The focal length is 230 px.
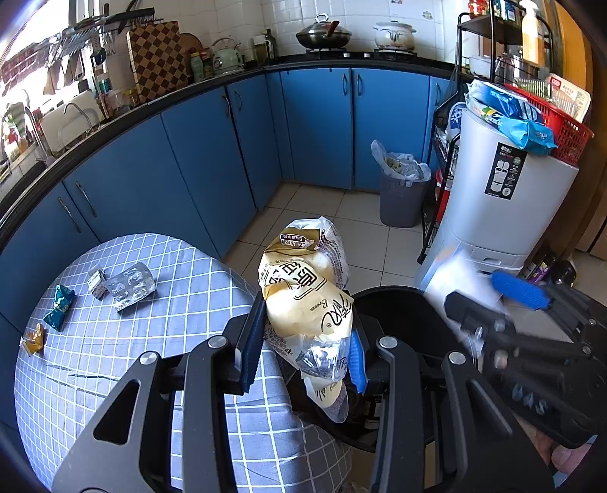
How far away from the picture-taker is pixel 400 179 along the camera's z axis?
3.043ft

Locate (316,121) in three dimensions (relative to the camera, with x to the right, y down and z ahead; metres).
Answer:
(0.076, -0.644, 1.111)

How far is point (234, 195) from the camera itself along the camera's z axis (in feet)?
3.41

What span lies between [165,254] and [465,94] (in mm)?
756

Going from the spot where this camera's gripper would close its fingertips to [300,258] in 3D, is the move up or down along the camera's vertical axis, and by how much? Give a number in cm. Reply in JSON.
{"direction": "up", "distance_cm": 2.8}

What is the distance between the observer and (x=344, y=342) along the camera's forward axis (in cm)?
9.4

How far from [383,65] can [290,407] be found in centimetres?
120.2

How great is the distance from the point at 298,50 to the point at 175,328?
1.76 m

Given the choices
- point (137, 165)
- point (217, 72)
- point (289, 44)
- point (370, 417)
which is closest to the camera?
point (370, 417)

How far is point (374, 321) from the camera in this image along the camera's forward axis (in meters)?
0.09

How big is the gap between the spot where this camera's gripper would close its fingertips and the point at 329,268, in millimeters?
34

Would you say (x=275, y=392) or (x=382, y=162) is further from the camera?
(x=382, y=162)

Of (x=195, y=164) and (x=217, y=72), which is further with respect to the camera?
(x=217, y=72)

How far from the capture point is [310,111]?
108.5cm

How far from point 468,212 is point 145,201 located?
0.92 m

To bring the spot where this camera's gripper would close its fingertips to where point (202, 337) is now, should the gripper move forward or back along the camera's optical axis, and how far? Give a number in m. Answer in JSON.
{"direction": "forward", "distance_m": 0.071}

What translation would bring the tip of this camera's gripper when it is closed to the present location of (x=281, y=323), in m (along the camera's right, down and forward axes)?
(-0.009, 0.000, -0.033)

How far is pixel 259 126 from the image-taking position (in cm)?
108.3

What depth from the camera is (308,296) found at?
0.10m

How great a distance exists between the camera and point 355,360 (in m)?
0.08

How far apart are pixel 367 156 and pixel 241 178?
0.66m

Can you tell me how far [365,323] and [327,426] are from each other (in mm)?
186

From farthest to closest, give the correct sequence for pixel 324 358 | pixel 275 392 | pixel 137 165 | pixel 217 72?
1. pixel 217 72
2. pixel 137 165
3. pixel 275 392
4. pixel 324 358

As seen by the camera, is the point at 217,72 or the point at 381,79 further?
the point at 217,72

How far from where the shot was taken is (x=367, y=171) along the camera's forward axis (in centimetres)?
123.2

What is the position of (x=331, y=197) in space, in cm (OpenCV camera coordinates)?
(17.0, -27.3, 136.1)

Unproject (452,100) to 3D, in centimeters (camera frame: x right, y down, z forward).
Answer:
(65.4, -62.5, 72.1)
